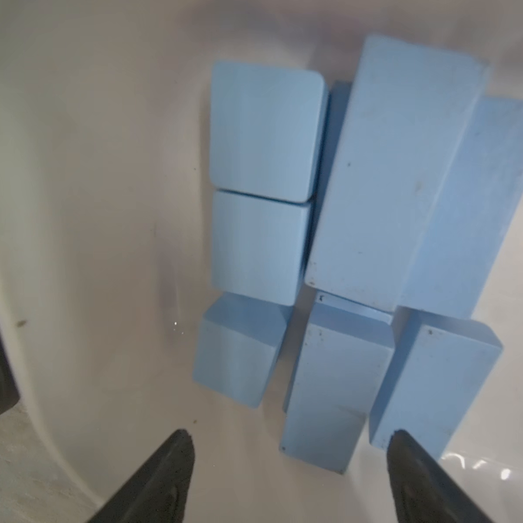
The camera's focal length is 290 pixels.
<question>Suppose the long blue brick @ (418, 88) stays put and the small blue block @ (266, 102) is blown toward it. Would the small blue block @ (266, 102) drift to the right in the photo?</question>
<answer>Yes</answer>
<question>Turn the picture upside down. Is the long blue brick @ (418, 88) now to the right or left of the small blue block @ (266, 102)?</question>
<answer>Left</answer>
